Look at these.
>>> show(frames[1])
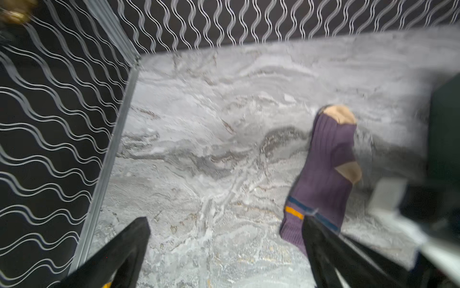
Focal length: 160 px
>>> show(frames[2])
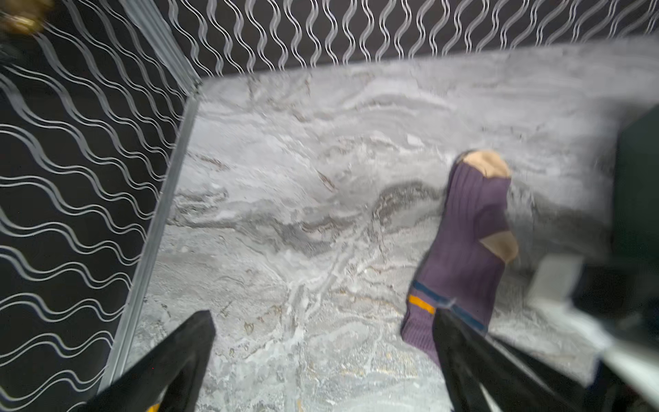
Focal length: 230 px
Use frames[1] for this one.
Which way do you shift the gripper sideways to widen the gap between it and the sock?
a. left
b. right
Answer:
a
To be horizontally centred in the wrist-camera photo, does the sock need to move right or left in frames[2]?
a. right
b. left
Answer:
b
